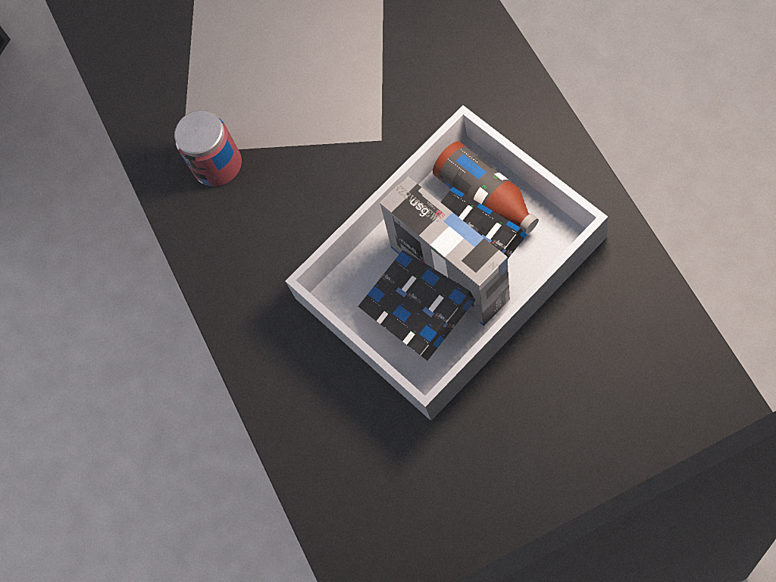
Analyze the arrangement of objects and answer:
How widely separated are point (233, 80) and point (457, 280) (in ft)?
1.95

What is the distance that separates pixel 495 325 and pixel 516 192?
228 millimetres

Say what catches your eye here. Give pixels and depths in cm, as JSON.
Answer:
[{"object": "bottle", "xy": [483, 185], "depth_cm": 197.0}, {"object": "box", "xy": [447, 246], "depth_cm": 184.2}]

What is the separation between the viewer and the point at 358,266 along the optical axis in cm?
202.3

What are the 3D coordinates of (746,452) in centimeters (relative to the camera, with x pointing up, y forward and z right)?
(-17.1, 135.3, 38.2)

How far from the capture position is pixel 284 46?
2199 millimetres

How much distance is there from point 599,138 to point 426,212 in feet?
4.32

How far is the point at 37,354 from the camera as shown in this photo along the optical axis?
3.08 metres

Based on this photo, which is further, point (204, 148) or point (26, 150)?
point (26, 150)

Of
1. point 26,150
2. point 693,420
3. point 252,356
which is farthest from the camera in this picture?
point 26,150

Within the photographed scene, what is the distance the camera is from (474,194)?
1977 millimetres

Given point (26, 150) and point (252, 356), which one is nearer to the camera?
point (252, 356)

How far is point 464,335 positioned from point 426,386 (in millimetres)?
101

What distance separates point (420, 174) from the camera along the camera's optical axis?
6.703ft

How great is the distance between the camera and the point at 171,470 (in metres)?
2.92

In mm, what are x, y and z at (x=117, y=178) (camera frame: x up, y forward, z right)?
(286, 3231, -687)

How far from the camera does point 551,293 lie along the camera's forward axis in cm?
195.5

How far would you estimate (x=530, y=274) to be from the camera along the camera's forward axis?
197.6 centimetres
